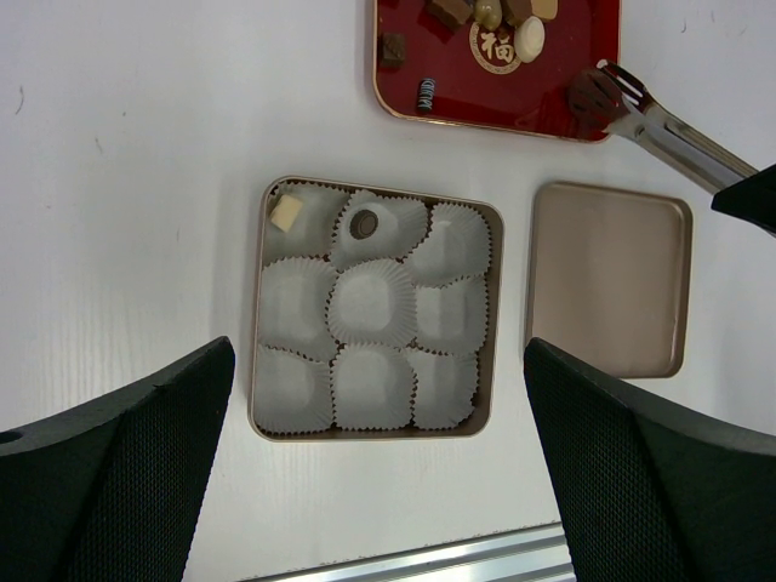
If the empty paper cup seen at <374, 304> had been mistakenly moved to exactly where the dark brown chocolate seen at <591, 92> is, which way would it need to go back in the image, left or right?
Left
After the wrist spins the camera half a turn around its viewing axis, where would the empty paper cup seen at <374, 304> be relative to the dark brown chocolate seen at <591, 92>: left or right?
Right
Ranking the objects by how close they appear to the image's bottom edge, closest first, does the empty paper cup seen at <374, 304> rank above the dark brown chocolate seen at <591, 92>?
Yes
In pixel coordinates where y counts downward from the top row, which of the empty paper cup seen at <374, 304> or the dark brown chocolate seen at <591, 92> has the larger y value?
The empty paper cup
